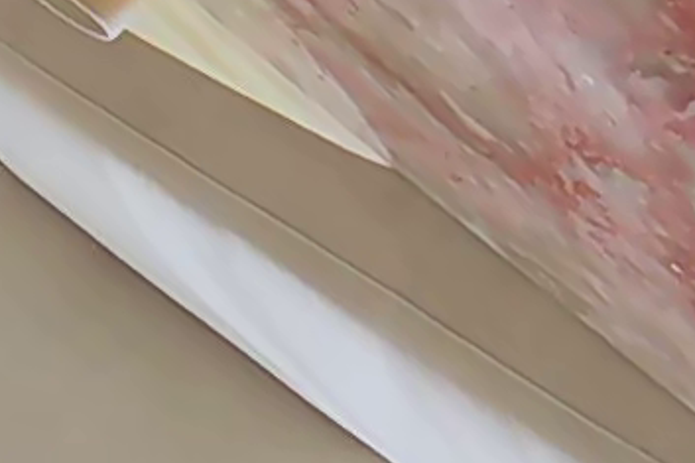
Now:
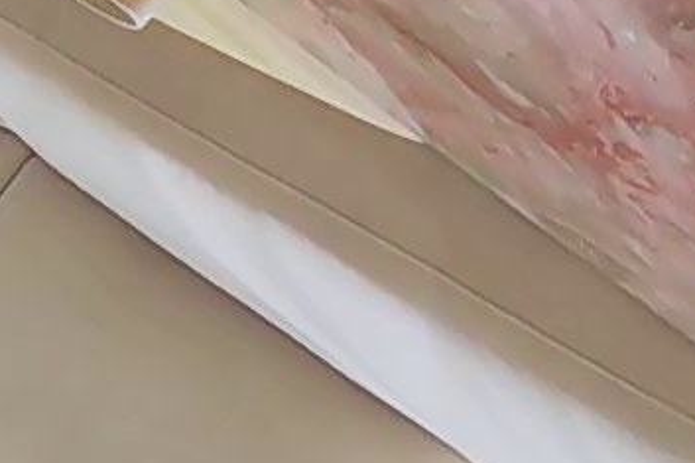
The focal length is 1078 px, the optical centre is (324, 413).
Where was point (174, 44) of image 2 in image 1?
[145, 56]
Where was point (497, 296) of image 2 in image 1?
[457, 324]
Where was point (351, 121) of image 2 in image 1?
[320, 142]
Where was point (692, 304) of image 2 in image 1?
[648, 341]
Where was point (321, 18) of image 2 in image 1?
[291, 40]
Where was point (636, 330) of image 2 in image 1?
[594, 363]
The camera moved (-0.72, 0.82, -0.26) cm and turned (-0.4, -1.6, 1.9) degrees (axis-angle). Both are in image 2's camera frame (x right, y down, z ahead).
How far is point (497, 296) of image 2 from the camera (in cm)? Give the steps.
In image 1: (457, 324)
Lens distortion: small
With the camera's turn undone = (457, 324) rotated by (0.4, 1.6, -1.9) degrees = (485, 311)
Disparity in y = 311 − 296 = 15 px
Pixels from centre = 311 − 413 = -102 px
Depth = (focal length × move down − pixels from centre × move ahead) ÷ disparity = (1078 × 0.82 − (-102) × (-0.26)) ÷ 15 = (883.96 − 26.52) ÷ 15 = 857.44 ÷ 15 = 57.2 cm
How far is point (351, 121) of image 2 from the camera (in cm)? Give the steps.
In image 1: (320, 142)
Lens distortion: small
With the camera's turn undone = (320, 142) rotated by (0.4, 1.6, -1.9) degrees = (341, 134)
Disparity in y = 134 − 121 = 13 px
Pixels from centre = 134 − 413 = -279 px
Depth = (focal length × move down − pixels from centre × move ahead) ÷ disparity = (1078 × 0.82 − (-279) × (-0.26)) ÷ 13 = (883.96 − 72.54) ÷ 13 = 811.42 ÷ 13 = 62.4 cm
